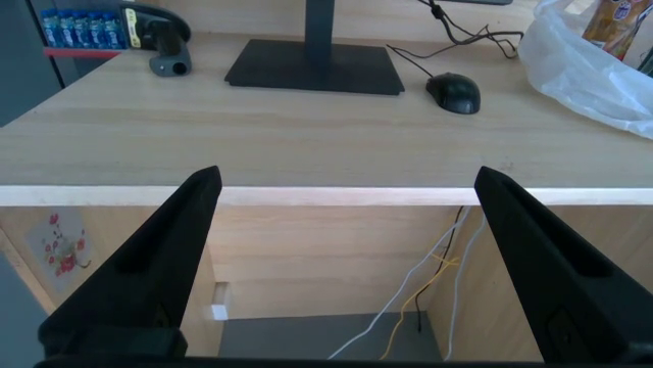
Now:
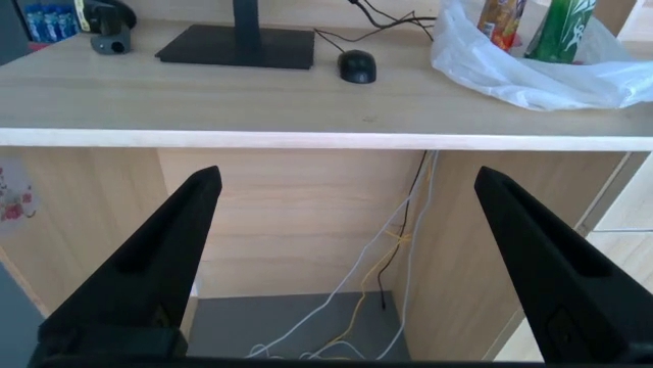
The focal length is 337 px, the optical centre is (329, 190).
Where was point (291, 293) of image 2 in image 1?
[322, 314]
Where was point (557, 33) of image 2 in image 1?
out of view
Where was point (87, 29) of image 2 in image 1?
[137, 45]
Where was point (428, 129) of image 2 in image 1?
[585, 180]
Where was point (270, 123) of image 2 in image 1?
[402, 174]
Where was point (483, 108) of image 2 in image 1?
[624, 147]
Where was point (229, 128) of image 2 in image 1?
[357, 183]
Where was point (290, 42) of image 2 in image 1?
[364, 60]
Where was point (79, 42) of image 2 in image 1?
[134, 61]
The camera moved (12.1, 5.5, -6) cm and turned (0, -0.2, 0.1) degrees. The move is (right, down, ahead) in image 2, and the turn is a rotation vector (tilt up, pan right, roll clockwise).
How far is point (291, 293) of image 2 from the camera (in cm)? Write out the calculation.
Match in image 1: (322, 314)
Lens distortion: small
With the camera's turn undone = (322, 314) rotated by (0, 0.2, -0.1) degrees = (323, 314)
Disparity in x = 323 - 291 = 32 px
Pixels from centre = 323 - 329 = -6 px
Depth = (focal length * move right - pixels from centre * move ahead) / disparity = (337 * 12.1 - (-6) * (-6)) / 32 = (4077.7 - 36) / 32 = 4041.7 / 32 = 126.3 cm
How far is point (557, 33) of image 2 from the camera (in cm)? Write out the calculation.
Match in image 1: out of view, so can't triangulate
Depth by eye: about 49.4 cm
